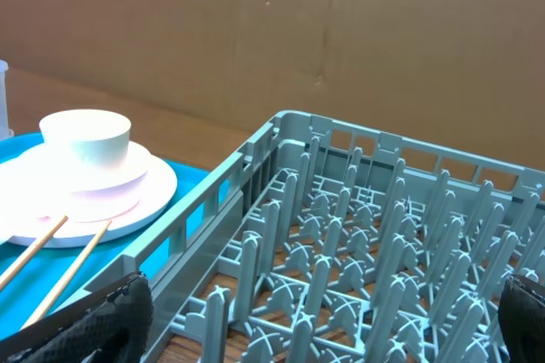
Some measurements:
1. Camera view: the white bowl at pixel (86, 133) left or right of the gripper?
It's left for the white bowl at pixel (86, 133).
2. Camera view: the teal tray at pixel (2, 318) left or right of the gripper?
It's left for the teal tray at pixel (2, 318).
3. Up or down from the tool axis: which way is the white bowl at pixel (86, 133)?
Shift down.
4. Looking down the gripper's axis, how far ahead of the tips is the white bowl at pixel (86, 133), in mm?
That'd be 246 mm.
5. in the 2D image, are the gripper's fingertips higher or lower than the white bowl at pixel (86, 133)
The gripper's fingertips are lower in the 2D image.
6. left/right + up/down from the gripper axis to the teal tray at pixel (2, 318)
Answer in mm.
Go 233 mm to the left and 142 mm down.
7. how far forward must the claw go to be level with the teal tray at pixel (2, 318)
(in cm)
Something like 11.6 cm.
